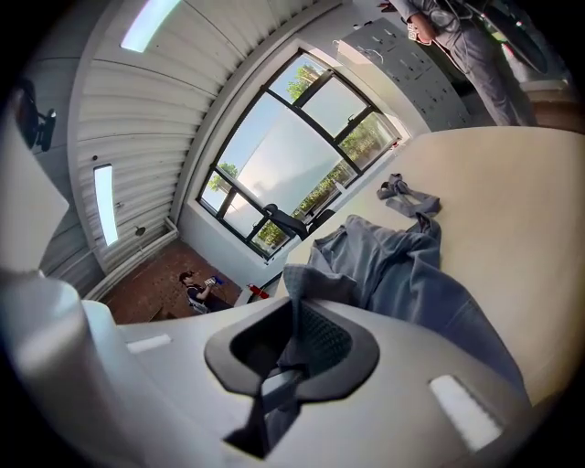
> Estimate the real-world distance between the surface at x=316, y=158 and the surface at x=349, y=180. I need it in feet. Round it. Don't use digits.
two feet
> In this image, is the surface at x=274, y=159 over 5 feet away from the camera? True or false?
true
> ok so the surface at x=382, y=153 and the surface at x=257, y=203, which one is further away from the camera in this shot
the surface at x=257, y=203
